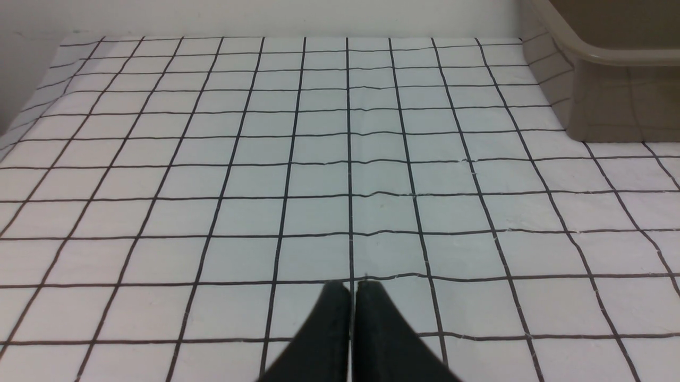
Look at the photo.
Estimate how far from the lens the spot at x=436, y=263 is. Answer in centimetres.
Approximately 28.3 cm.
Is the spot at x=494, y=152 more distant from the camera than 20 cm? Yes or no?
yes
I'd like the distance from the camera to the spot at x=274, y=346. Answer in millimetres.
Looks like 246 mm.
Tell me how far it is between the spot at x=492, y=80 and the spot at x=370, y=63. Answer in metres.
Close to 0.115 m.
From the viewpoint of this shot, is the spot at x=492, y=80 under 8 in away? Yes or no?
no
